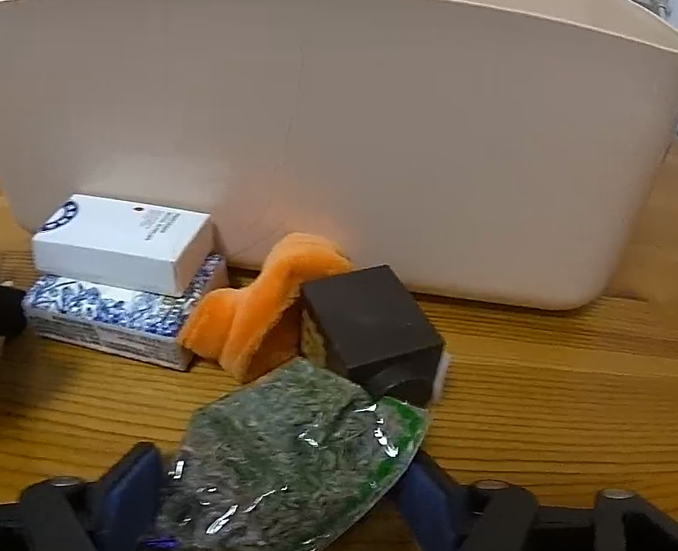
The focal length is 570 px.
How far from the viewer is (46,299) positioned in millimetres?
188

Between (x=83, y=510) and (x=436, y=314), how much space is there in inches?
6.50

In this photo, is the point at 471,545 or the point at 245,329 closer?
the point at 471,545

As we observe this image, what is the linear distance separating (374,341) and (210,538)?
77mm

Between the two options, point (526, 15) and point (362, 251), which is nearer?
point (526, 15)

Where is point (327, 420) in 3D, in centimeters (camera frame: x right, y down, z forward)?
(-0.2, 3.2, 12.7)

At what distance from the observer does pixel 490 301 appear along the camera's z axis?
0.225 metres

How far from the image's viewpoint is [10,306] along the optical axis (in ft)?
0.583

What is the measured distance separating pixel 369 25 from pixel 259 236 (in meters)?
0.090

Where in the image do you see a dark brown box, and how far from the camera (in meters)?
(374, 331), 0.171 meters

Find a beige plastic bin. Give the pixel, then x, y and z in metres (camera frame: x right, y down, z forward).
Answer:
[323,107], at (-0.004, -0.052, 0.175)

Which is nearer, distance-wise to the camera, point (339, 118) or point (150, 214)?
point (339, 118)

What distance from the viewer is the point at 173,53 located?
0.167 metres

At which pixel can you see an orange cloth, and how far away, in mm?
[262,308], 179 mm

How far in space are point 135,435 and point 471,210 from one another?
0.440ft

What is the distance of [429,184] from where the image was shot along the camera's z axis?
18.9cm

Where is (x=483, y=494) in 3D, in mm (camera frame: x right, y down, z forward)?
(26, 38, 95)

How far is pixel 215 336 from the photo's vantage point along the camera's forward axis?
0.599 ft

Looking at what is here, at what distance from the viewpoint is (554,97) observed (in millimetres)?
162

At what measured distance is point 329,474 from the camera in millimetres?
119
